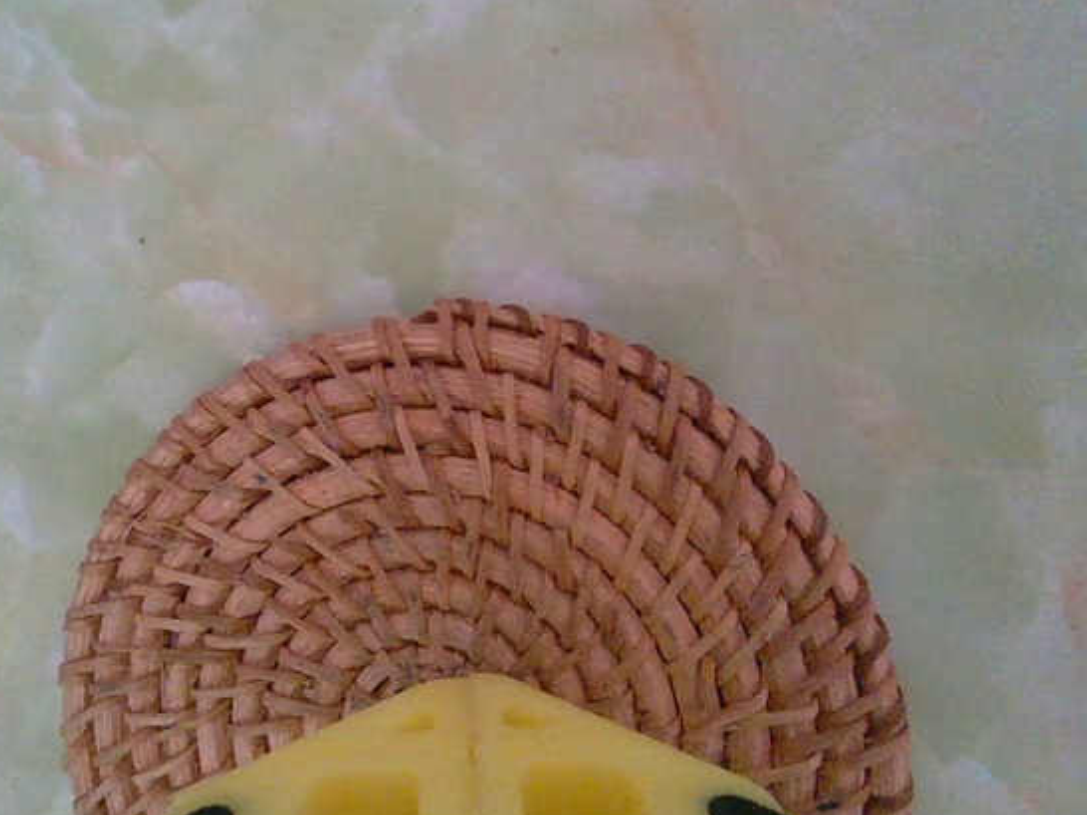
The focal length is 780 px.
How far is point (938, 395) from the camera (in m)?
0.09
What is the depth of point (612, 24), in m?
0.09
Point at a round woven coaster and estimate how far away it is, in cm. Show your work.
Location: (464, 489)
Opposite edges: (77, 590), (869, 594)
Size in the image = √((869 − 77)² + (594 − 590)²) = 792 px
True size ≈ 9.9 cm
Depth = focal length × true size / size in the image = 780 × 9.9 / 792 = 9.8 cm
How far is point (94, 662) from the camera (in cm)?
10.4
